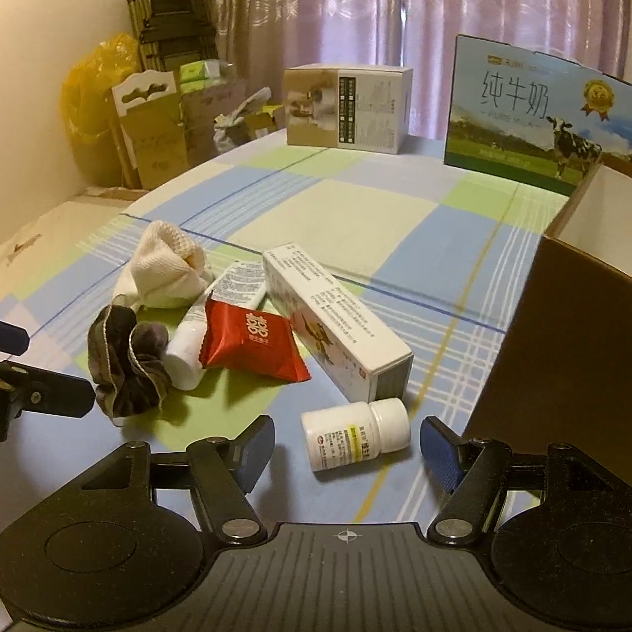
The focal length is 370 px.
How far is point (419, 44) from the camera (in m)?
1.037
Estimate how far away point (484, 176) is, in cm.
44.3
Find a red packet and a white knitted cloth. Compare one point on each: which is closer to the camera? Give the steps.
Red packet: pixel (243, 339), depth ≈ 18.0 cm
White knitted cloth: pixel (167, 271), depth ≈ 20.2 cm
Comparison: 18.0 < 20.2
Closer: red packet
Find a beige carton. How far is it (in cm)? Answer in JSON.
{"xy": [365, 359], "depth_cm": 16.2}
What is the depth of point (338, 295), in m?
0.195
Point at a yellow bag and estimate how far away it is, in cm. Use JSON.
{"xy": [86, 99], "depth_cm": 88.8}
